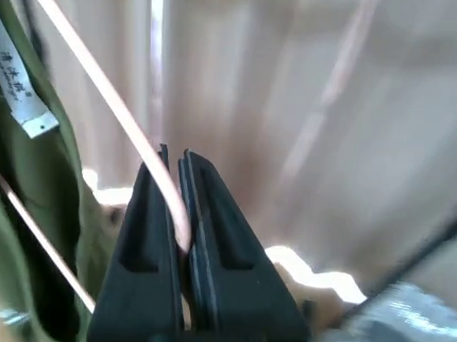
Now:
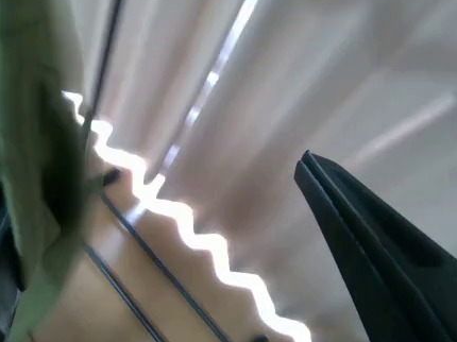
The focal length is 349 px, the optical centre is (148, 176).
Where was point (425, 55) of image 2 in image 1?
[317, 17]
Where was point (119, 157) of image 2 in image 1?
[112, 195]
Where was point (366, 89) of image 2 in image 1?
[285, 61]
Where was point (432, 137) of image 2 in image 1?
[358, 76]
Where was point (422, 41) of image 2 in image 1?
[308, 8]
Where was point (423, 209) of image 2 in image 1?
[385, 135]
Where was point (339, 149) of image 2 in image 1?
[290, 115]
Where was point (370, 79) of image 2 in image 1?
[284, 51]
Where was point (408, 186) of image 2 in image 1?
[362, 121]
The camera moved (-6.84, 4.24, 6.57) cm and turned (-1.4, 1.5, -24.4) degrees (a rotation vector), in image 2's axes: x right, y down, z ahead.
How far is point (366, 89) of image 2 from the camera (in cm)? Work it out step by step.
Same point in image 1: (285, 61)
Lens distortion: small
Without the rotation = (285, 61) rotated by (1.4, -1.5, 24.4) degrees = (312, 118)
Shift in x = 312 - 366 = -54 px
Pixels from centre = 312 - 148 = 164 px
Depth = (focal length · move right - pixels from centre · move ahead) / shift = (349 · (-6.84) - 164 · 6.57) / (-54) = (-2387.16 - 1077.48) / (-54) = -3464.64 / (-54) = 64.2 cm
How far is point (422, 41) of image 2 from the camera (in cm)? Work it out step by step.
Same point in image 1: (308, 8)
Lens distortion: small
Without the rotation = (308, 8) rotated by (1.4, -1.5, 24.4) degrees = (355, 79)
Shift in x = 355 - 422 = -67 px
Pixels from centre = 355 - 148 = 207 px
Depth = (focal length · move right - pixels from centre · move ahead) / shift = (349 · (-6.84) - 207 · 6.57) / (-67) = (-2387.16 - 1359.99) / (-67) = -3747.15 / (-67) = 55.9 cm
